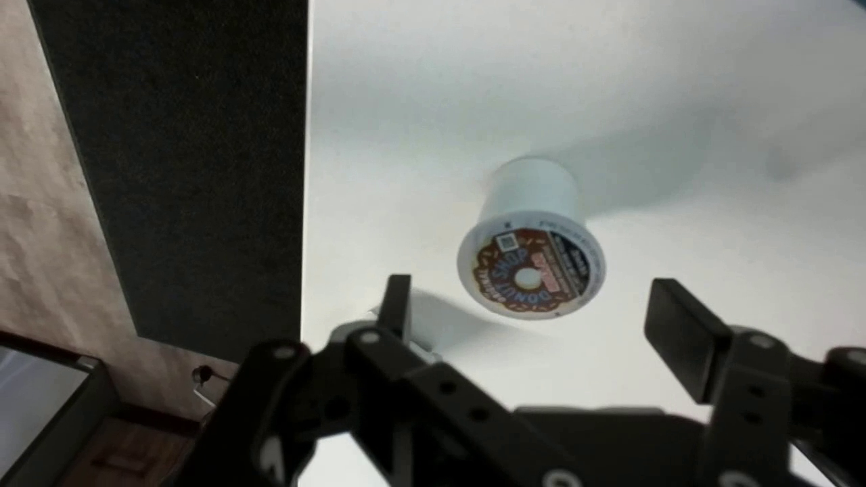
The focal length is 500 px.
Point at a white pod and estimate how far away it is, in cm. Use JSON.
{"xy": [530, 258], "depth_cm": 15.9}
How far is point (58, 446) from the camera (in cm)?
211.5
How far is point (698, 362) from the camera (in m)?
0.131
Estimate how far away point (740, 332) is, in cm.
12.2
